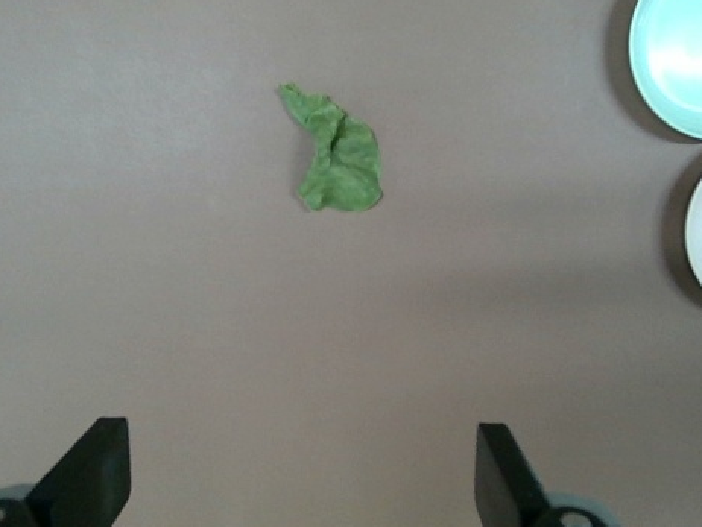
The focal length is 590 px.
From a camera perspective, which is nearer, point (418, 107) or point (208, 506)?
point (418, 107)

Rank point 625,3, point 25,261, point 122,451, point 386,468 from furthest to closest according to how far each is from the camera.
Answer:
point 386,468
point 25,261
point 625,3
point 122,451

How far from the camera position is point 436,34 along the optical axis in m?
0.58

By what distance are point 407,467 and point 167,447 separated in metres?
0.27

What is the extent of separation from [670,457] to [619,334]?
159 millimetres

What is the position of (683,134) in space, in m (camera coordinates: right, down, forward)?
(0.342, -0.134, 0.603)

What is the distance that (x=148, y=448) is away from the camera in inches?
25.86

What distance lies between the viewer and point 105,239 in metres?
0.61

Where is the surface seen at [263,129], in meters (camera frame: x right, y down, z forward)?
(-0.089, -0.137, 0.593)

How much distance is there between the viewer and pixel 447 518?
68.1 cm

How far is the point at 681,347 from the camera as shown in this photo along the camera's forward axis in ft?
2.12

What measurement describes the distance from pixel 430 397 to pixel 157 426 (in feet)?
0.99

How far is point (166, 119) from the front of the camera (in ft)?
1.93

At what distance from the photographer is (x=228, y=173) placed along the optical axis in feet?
1.97

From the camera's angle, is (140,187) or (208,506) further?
(208,506)

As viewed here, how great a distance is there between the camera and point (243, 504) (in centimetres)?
67.2

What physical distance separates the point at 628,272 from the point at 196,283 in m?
0.46

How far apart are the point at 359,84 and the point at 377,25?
0.199 ft

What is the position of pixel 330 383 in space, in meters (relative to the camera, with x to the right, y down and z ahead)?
(-0.023, 0.129, 0.647)

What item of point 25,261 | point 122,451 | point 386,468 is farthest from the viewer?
point 386,468

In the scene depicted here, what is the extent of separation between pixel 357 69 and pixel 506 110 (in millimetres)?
157

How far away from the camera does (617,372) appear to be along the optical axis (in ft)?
2.14

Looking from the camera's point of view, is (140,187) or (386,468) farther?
(386,468)
